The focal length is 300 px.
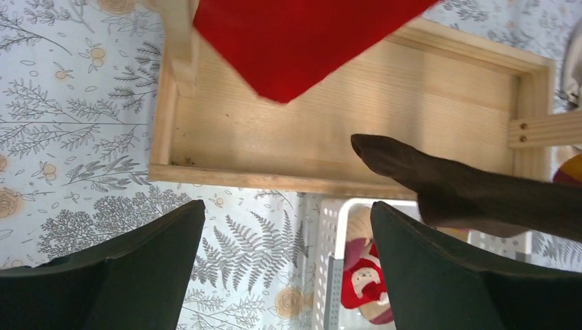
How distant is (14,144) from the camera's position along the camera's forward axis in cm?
29.0

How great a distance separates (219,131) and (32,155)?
0.188 meters

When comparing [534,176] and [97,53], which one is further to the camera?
[534,176]

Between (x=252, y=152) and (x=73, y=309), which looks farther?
(x=252, y=152)

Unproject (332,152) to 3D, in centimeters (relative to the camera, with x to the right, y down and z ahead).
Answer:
(5.3, -2.1, 39.3)

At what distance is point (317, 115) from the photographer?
38.8 centimetres

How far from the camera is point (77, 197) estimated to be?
1.005 feet

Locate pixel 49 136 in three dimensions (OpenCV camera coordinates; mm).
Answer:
(-249, -33, 299)

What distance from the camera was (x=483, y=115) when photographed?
479mm

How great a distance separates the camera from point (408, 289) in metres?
0.103

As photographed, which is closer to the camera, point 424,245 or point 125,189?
point 424,245

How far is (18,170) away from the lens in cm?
29.1

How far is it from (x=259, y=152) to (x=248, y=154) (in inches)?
0.55

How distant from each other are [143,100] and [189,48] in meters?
0.157

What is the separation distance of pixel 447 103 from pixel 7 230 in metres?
0.571

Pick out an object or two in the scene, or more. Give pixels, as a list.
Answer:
- red sock (302, 41)

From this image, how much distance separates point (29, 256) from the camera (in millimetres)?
294

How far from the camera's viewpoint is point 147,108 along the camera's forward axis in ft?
1.074
